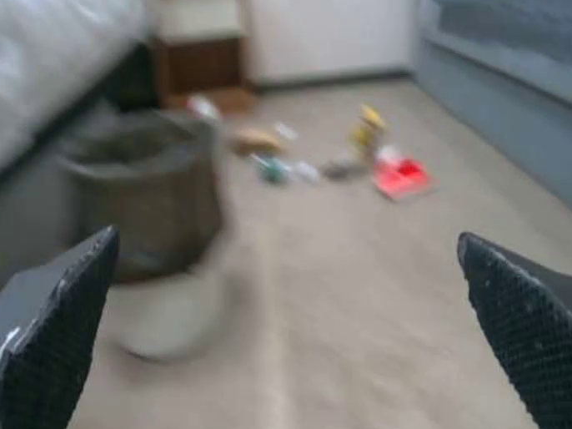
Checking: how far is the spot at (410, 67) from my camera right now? 2029 mm from the camera.
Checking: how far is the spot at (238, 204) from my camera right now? 1060 mm from the camera.
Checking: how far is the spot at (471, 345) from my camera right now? 629 mm from the camera.
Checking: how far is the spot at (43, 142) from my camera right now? 880 mm from the camera.
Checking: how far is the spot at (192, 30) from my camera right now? 1608 mm from the camera.
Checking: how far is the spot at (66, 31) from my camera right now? 891 mm from the camera.
